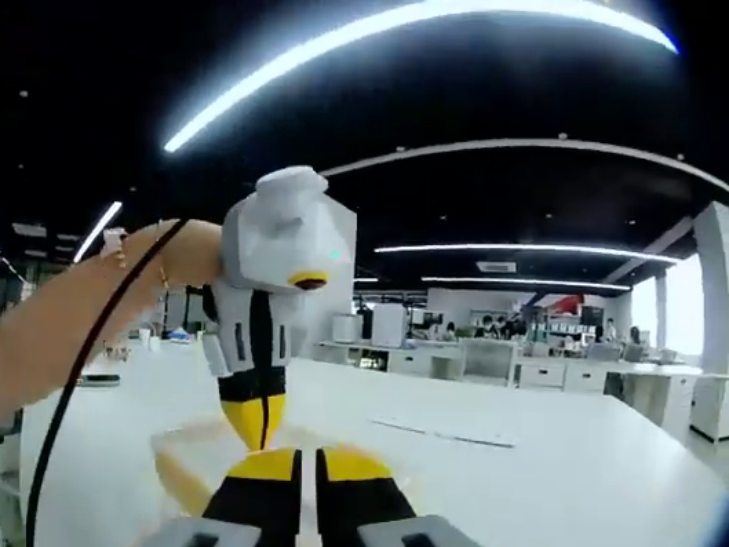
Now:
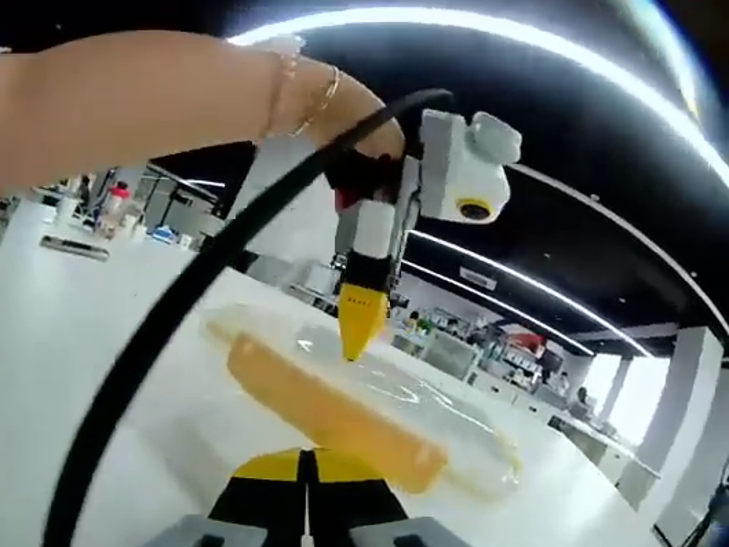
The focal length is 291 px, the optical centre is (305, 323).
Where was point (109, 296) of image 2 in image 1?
[126, 419]
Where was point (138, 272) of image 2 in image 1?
[153, 388]
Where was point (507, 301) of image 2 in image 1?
[533, 275]
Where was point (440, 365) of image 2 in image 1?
[481, 371]
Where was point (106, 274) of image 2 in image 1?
[125, 399]
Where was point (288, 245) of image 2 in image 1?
[307, 306]
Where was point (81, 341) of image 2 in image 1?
[106, 457]
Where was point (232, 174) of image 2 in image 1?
hidden
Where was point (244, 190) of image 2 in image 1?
hidden
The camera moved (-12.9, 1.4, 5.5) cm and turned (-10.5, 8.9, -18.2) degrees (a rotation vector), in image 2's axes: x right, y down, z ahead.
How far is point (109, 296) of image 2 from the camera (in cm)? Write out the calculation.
Same point in image 1: (126, 419)
Lens distortion: too large to triangulate
Estimated depth ≈ 28.6 cm
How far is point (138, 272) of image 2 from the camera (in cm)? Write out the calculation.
Same point in image 1: (153, 388)
Lens distortion: too large to triangulate
Estimated depth ≈ 46.2 cm
